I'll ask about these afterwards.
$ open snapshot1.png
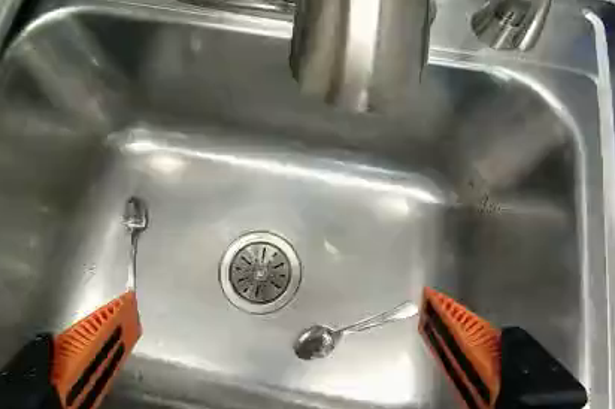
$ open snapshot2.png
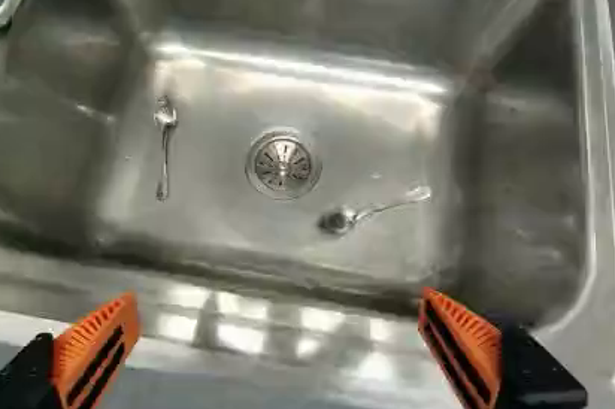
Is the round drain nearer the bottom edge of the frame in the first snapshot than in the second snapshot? Yes.
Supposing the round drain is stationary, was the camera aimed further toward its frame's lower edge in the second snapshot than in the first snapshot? Yes.
